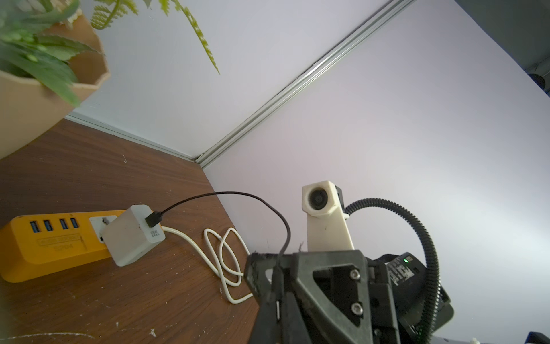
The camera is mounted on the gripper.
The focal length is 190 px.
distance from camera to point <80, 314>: 0.199 meters
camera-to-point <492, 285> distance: 0.492 meters
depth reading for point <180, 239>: 0.385 meters
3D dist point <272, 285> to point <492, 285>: 0.709 meters
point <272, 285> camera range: 0.099 meters
